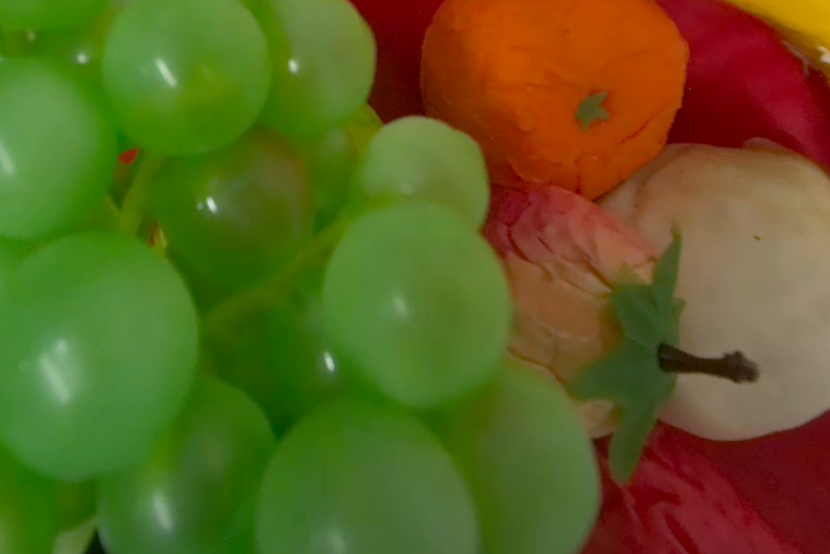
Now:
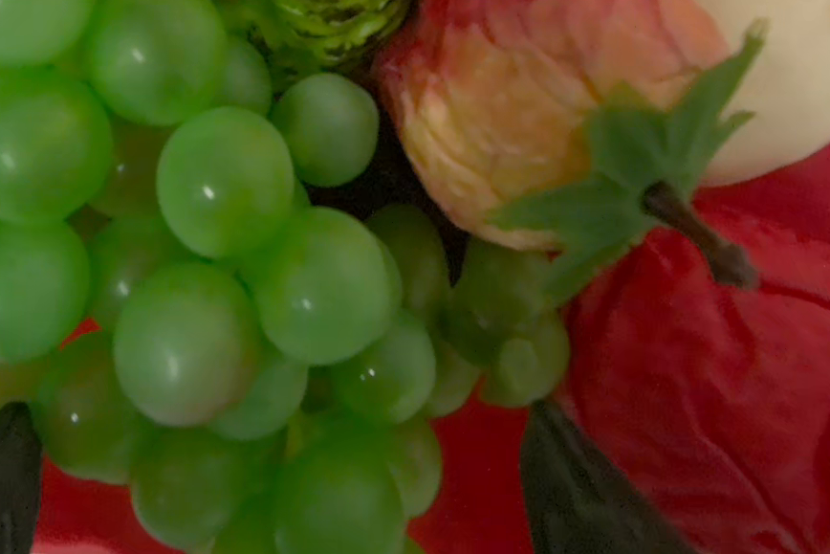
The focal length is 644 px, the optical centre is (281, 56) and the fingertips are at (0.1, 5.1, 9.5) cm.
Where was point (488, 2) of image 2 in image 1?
[513, 235]
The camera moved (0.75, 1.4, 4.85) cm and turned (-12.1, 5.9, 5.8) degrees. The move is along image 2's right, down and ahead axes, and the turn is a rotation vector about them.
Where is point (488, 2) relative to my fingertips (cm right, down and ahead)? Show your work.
Match in image 1: (513, 235)
Lens distortion: small, but non-square pixels can throw off triangulation
Depth ≈ 9.9 cm
Right of the camera = (x − centre x) × depth ÷ focal length = (488 − 281) × 9.9 ÷ 644 = 3.2 cm
Down from the camera = (y − centre y) × depth ÷ focal length = (2 − 56) × 9.9 ÷ 644 = -0.8 cm
Offset = (right, down, depth) − fingertips = (3.2, -0.8, 9.9) − (0.1, 5.1, 9.5) = (3.1, -5.9, 0.4) cm
Between the fingers? no
